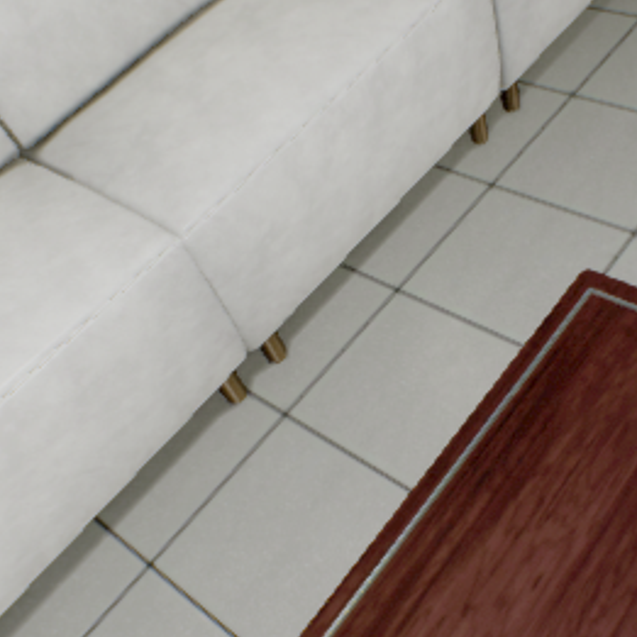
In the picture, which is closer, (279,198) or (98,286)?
(98,286)

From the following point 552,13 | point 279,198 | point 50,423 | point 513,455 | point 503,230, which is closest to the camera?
point 513,455

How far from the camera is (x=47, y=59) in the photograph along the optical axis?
209 cm

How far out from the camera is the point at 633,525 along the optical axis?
3.65 feet

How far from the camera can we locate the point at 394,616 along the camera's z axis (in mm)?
1144

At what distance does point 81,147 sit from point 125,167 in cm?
18

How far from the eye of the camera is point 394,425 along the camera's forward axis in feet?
6.57

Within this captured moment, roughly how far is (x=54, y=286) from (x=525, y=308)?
1.18 metres

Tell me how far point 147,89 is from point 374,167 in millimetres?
620

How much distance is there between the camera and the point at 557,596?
3.55ft

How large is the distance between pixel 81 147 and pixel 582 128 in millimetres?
1537

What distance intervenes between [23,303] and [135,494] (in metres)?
0.64

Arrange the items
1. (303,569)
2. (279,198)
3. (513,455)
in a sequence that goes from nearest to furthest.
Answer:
1. (513,455)
2. (303,569)
3. (279,198)

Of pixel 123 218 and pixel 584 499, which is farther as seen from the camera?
pixel 123 218

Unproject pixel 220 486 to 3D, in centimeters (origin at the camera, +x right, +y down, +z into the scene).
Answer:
(-24, 44, 205)

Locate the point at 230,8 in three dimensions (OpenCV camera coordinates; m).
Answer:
(-0.23, -0.87, 2.30)

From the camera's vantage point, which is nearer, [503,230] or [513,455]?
[513,455]

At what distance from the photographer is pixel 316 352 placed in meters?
2.24

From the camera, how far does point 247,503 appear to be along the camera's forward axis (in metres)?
1.99

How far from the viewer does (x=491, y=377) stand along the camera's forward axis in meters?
2.00

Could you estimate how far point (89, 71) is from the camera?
216 cm

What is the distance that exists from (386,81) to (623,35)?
124 centimetres

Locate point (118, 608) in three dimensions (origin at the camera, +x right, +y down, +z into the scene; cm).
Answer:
(-47, 70, 192)
